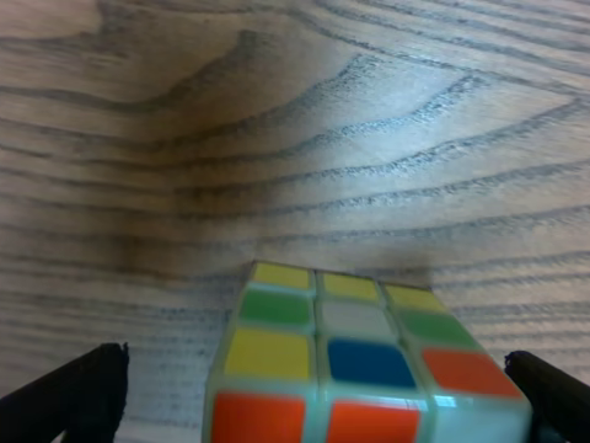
From the viewpoint of this shot, is the spot at pixel (x=112, y=330) under 20 centimetres away? (Y/N)
Answer:
Y
From the viewpoint of this shot, is the spot at pixel (x=401, y=94) under 5 centimetres away? (Y/N)
Answer:
N
From the viewpoint of this shot, is the spot at pixel (x=17, y=263) under 5 centimetres away? (Y/N)
Answer:
N
From the viewpoint of this shot, is the spot at pixel (x=256, y=127) under 6 centimetres away? (Y/N)
Answer:
N
From the viewpoint of this shot, is the spot at pixel (x=418, y=361) under 10 centimetres away? (Y/N)
Answer:
Y
From the viewpoint of this shot, is the spot at pixel (x=118, y=60) under 19 centimetres away? (Y/N)
Answer:
Y
Tell me the distance between the camera and the spot at pixel (x=274, y=421). Give it in cm. Reply in plain English.
Answer:
Approximately 6.5 centimetres.
how far between the spot at pixel (x=17, y=263) and the spot at pixel (x=118, y=60)
Give it in cm. Reply in plain English.
Answer:
About 6.5 centimetres.
